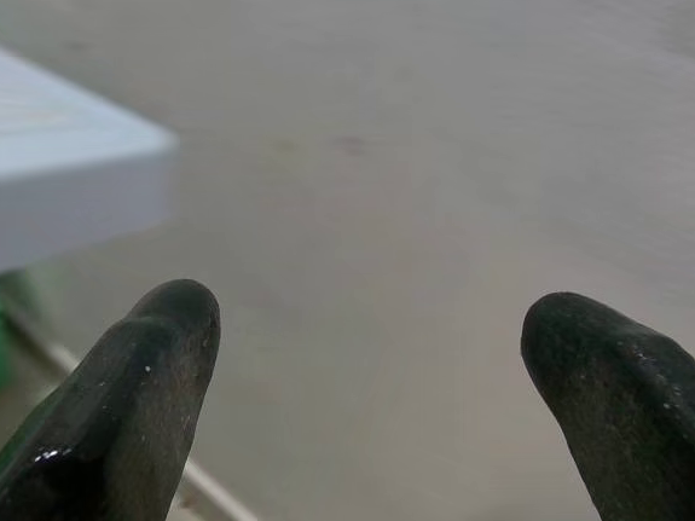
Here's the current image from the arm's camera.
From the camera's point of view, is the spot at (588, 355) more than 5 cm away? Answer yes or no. Yes.
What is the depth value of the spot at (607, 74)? Around 30.8 cm.
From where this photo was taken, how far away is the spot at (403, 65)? Around 38.0 cm.
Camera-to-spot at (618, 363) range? Around 7.3 cm.
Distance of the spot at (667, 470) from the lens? Around 6.3 cm.
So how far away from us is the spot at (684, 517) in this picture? Around 6.1 cm.
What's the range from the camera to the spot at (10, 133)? Around 23.1 cm.
